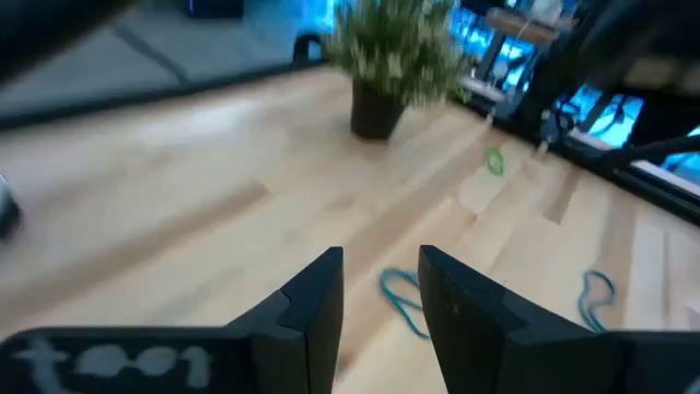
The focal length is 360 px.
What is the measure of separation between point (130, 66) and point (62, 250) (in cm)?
241.6

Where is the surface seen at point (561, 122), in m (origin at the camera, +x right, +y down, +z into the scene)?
(0.386, -0.145, 0.649)

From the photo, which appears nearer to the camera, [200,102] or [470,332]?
[470,332]

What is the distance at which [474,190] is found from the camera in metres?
0.481

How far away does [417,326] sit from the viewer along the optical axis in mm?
300

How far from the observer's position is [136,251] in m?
0.292

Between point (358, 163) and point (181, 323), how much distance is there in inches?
11.22

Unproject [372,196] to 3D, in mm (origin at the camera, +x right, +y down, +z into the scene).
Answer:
(24, -5, 421)

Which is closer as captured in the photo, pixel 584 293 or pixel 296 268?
pixel 296 268

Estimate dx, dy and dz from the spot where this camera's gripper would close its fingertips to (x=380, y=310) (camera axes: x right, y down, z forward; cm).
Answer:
(1.4, 7.5, 19.4)

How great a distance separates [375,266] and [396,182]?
0.147m

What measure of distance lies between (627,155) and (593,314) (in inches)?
14.53

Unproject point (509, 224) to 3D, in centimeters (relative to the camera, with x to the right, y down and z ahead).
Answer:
(19.5, 3.0, 44.0)

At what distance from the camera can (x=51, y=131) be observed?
37.5cm

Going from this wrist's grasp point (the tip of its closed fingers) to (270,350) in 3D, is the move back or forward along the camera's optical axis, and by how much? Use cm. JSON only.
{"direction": "back", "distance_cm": 7.2}

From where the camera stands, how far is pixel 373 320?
11.61 inches

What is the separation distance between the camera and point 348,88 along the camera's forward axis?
642mm

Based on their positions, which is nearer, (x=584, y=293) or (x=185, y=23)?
(x=584, y=293)

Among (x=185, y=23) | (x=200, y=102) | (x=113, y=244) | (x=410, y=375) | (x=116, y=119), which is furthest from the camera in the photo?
(x=185, y=23)

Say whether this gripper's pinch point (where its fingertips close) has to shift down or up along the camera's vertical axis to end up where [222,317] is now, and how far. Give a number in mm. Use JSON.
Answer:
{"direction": "down", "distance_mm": 70}

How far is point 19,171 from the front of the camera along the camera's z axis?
32.6cm

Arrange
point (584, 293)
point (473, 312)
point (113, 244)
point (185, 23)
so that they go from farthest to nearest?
point (185, 23)
point (584, 293)
point (113, 244)
point (473, 312)

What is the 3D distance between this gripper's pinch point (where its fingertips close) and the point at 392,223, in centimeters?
28.4

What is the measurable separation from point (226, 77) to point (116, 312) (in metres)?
0.395

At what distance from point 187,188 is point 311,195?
0.128 m

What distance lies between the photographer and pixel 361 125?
19.76 inches

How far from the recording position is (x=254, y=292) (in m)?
0.289
